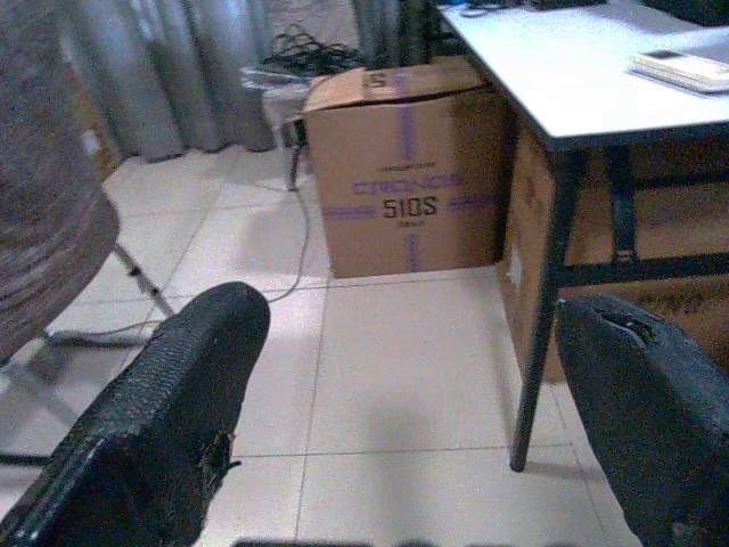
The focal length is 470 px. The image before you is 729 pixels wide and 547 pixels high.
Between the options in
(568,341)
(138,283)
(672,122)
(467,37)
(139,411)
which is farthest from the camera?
(138,283)

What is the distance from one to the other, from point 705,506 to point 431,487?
0.915m

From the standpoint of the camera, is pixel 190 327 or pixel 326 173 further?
pixel 326 173

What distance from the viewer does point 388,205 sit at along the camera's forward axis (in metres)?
1.214

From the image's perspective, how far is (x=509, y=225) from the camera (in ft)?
3.558

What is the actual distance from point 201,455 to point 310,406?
40.65 inches

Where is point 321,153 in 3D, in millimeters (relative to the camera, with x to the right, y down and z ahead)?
(-114, -292, 1119)

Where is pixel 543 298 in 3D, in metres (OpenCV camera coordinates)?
(0.253, 0.035, 0.666)

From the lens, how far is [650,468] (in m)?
0.069

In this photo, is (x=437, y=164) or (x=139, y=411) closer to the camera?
(x=139, y=411)

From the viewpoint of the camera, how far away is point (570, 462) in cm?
89.7

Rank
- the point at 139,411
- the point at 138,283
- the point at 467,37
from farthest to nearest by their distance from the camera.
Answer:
the point at 138,283 > the point at 467,37 > the point at 139,411

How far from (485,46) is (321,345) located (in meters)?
0.772

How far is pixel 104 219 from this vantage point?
0.927m

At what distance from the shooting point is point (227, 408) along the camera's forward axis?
78 mm

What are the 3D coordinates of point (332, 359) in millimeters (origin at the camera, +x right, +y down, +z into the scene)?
(-91, 213, 1148)

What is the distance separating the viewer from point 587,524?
812 mm

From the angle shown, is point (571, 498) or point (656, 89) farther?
point (571, 498)

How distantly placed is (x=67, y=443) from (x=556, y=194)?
0.586 m

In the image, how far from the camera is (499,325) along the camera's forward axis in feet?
3.806

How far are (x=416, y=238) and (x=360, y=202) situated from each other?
0.193 meters

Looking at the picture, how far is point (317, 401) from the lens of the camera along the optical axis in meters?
1.064
